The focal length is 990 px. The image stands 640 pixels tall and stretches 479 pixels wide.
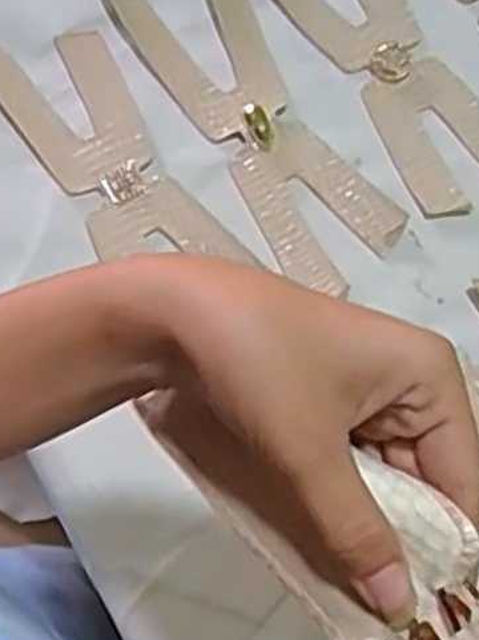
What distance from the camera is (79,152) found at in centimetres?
55.5

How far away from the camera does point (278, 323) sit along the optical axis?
28.8 cm

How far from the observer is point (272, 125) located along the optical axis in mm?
565

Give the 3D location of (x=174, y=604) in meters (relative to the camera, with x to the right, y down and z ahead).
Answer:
(-0.031, 0.136, 0.477)

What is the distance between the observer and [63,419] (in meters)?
0.316

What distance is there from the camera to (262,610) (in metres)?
0.480

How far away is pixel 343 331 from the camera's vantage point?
289 millimetres

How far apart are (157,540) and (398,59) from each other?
0.309 m

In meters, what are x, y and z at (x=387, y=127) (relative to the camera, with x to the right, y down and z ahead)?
(0.085, -0.111, 0.570)

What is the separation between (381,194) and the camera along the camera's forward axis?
55.7cm

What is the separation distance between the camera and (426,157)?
0.563m

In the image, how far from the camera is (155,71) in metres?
0.576

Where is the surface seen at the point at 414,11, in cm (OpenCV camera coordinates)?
(10.5, -18.5, 59.4)

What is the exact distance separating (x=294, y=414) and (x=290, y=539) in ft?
0.155

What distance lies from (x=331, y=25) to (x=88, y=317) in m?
0.361
